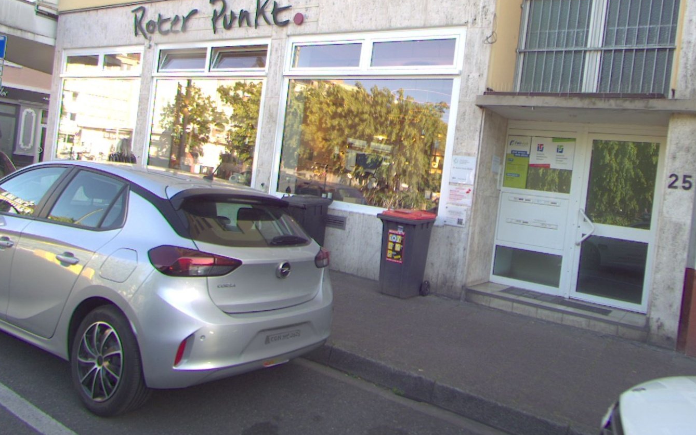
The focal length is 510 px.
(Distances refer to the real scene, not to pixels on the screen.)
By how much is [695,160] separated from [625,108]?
884mm

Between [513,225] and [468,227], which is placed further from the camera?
[513,225]

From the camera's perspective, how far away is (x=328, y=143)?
598 inches

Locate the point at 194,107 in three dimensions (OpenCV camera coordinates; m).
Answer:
(-5.44, -3.83, 19.03)

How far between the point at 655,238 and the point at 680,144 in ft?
4.46

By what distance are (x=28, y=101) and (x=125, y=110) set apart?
1734 cm

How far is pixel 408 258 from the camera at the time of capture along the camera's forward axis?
6.32 meters

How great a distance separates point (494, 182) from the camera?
6.86 metres

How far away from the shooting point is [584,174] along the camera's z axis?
6.46 metres

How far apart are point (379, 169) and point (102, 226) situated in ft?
88.9

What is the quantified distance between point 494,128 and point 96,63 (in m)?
11.0

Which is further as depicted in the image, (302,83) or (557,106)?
(302,83)

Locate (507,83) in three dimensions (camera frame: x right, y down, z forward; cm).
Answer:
(221, -178, 685)

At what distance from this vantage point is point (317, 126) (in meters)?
14.7

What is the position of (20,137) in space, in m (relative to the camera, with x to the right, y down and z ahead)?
(-16.47, -3.96, 27.90)

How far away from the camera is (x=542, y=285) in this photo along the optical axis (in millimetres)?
7662

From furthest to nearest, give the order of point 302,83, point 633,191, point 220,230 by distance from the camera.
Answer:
point 302,83 → point 633,191 → point 220,230

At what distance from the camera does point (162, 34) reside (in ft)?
34.3

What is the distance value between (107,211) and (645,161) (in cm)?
585

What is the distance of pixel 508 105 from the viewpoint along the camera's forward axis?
19.6ft

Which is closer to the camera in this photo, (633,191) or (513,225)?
(633,191)

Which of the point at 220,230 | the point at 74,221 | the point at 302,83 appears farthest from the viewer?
the point at 302,83

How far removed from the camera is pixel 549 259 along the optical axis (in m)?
7.80
